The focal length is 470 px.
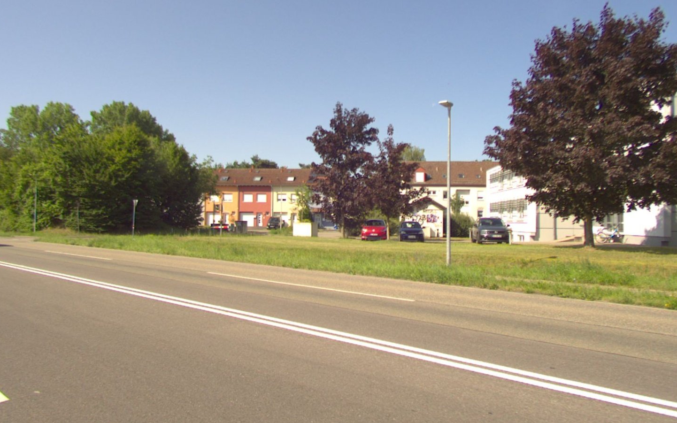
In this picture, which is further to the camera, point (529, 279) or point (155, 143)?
point (155, 143)

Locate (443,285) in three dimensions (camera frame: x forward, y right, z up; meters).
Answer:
(11.65, 2.58, -1.77)

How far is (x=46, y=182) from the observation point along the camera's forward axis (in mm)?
40682

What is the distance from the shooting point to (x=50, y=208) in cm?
4149

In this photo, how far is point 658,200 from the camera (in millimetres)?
20880

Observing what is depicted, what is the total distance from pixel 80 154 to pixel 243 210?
3576cm

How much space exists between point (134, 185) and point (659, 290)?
38752mm

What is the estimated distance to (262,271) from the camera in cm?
1415

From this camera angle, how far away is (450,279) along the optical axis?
11.8m

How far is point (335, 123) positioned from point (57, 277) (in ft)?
81.0

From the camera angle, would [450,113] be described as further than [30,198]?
No

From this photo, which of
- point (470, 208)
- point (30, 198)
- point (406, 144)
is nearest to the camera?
point (406, 144)

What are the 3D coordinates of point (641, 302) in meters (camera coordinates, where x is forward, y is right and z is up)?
(9.40, 5.91, -1.72)

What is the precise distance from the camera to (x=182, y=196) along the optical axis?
46.9m

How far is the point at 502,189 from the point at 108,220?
116ft

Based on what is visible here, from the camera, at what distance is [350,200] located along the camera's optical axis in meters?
33.1

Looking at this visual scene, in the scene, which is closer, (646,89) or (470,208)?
(646,89)

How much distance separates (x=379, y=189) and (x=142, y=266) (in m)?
18.0

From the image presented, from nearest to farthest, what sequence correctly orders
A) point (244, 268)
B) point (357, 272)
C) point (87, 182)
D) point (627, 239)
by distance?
point (357, 272) → point (244, 268) → point (627, 239) → point (87, 182)

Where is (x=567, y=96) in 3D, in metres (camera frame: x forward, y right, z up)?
(20.05, 9.63, 4.71)

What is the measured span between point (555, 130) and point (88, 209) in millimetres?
36409

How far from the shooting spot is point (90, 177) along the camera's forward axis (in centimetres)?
3810

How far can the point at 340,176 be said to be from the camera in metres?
35.3
